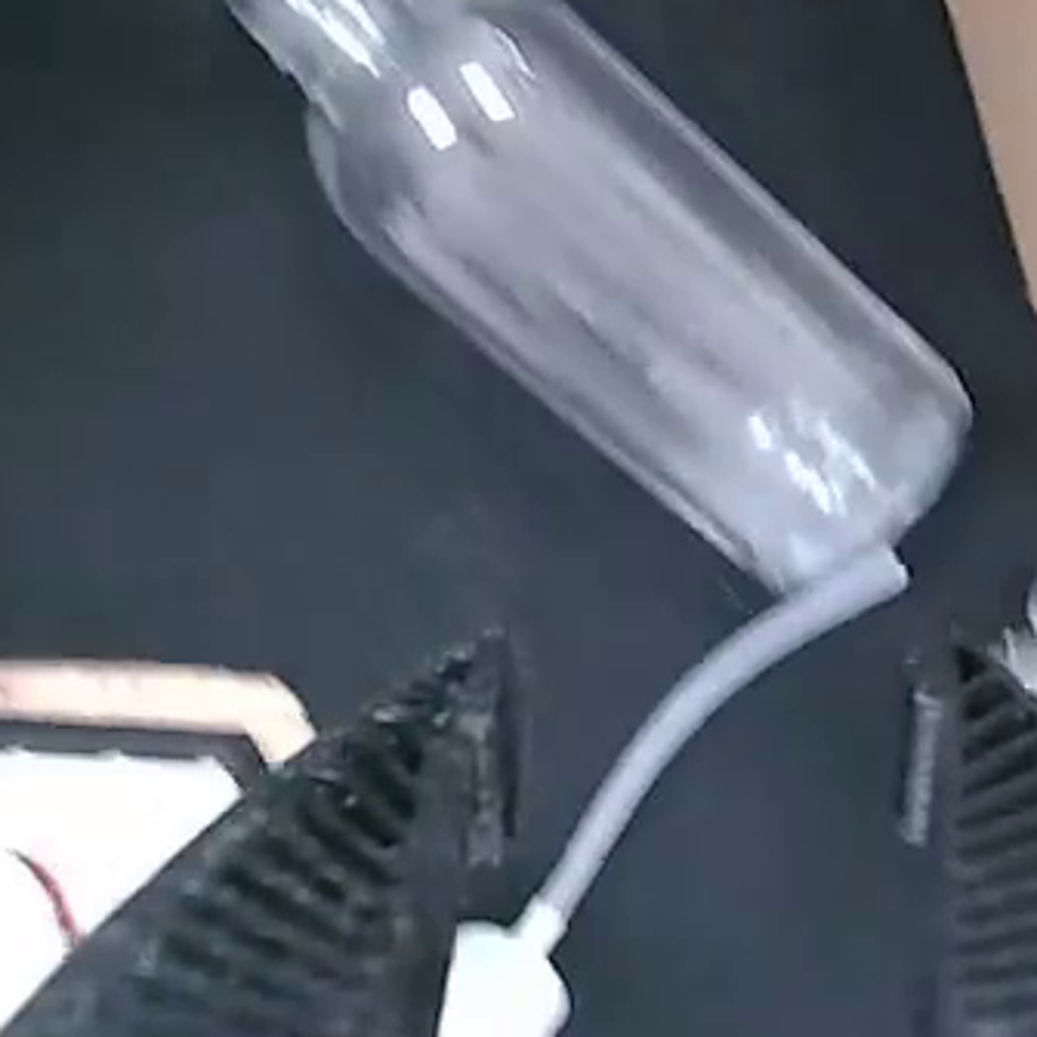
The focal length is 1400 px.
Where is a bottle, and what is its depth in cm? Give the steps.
Pixel: (492, 152)
Edge pixels: (482, 345), (687, 122)
Size in the image = √((687 − 482)² + (345 − 122)²) = 303 px
True size ≈ 4.2 cm
Distance from the camera = focal length × true size ÷ size in the image = 1400 × 4.2 ÷ 303 = 19.4 cm
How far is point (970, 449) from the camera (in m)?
0.23
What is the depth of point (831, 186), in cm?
21.7
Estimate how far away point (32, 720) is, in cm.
23.6
